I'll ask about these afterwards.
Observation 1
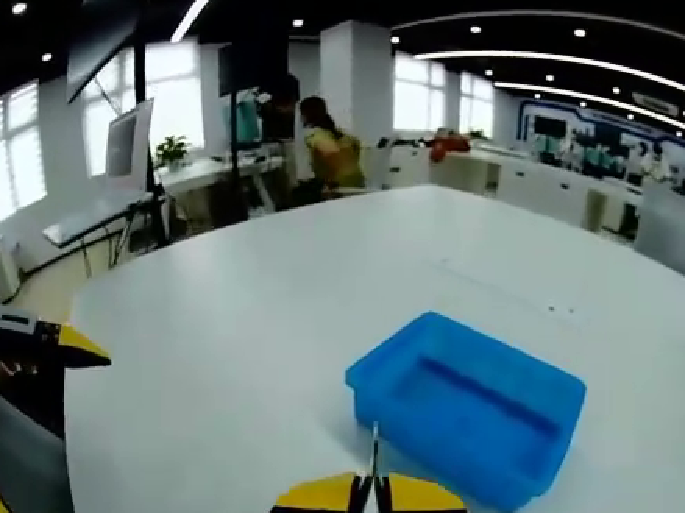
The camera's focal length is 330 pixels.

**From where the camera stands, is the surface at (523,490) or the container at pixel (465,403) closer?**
surface at (523,490)

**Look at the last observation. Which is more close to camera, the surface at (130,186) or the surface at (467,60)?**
surface at (130,186)

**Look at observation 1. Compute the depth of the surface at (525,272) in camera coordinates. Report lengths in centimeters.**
50.3

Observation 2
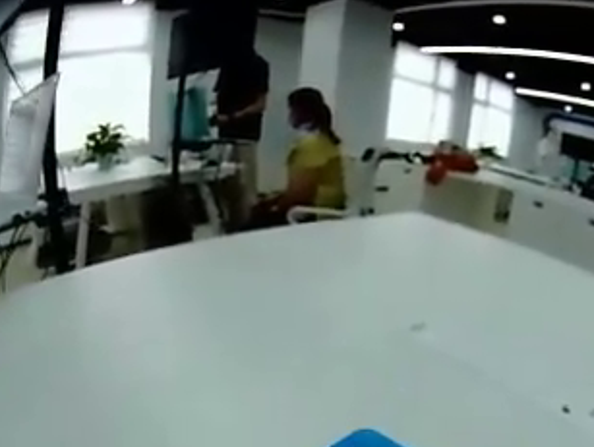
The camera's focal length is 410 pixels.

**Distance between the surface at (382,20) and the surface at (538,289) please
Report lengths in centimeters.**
392.7

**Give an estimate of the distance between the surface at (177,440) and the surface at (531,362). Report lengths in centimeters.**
37.5

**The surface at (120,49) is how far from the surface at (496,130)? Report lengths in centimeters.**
525.4

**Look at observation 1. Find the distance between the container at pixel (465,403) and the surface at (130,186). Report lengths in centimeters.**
84.8

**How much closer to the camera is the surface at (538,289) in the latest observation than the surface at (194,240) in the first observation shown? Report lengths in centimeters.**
9.9

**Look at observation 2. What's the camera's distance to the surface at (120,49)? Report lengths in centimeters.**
381.0

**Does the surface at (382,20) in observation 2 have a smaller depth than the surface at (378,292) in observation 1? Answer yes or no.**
No

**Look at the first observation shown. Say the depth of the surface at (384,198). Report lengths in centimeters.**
96.9

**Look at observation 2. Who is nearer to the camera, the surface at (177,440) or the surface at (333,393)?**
surface at (177,440)

